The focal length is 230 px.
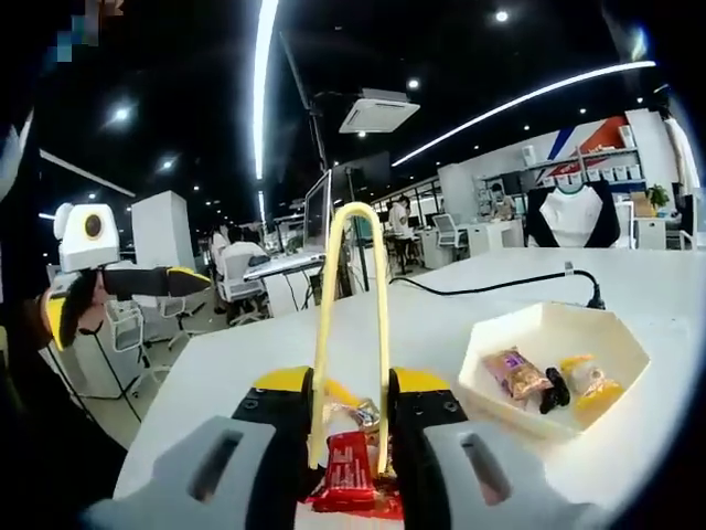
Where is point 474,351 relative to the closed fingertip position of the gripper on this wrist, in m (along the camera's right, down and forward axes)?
(0.113, 0.033, 0.068)

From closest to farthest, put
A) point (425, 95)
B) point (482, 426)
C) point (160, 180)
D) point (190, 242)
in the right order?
point (482, 426), point (425, 95), point (160, 180), point (190, 242)

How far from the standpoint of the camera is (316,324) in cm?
45.2

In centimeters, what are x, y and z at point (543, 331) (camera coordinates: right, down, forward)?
(24.1, 8.5, 20.6)

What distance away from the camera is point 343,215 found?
102mm

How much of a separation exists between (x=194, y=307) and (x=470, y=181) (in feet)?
21.88

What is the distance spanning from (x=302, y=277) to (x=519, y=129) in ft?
16.71

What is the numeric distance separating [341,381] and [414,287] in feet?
1.29

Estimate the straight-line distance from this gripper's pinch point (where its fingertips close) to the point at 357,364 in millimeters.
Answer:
159

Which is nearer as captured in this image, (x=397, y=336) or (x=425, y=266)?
(x=397, y=336)

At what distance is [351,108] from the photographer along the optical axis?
2.52 m

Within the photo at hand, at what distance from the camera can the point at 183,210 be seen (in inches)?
159.01

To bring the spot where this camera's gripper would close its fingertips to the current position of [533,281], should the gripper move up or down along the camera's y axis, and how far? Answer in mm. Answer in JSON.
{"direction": "up", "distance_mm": 26}

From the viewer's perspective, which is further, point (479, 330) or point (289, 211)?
point (289, 211)

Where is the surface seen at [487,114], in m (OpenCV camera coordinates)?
(2.158, -2.355, 2.623)

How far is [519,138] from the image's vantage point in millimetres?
3450

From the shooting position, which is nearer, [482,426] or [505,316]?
[482,426]

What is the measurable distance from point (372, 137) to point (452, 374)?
14.770 ft

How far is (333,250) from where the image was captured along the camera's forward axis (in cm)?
10.0

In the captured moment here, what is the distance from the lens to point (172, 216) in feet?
11.22

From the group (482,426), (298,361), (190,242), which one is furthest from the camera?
(190,242)

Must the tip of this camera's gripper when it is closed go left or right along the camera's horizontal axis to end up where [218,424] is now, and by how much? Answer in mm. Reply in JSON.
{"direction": "left", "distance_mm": 50}

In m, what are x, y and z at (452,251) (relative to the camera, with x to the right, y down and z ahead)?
(1.790, -0.217, 3.774)

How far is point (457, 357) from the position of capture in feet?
0.77

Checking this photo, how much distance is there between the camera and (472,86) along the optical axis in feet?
7.55

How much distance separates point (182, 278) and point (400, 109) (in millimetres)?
3301

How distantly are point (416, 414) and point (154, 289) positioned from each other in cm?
23.0
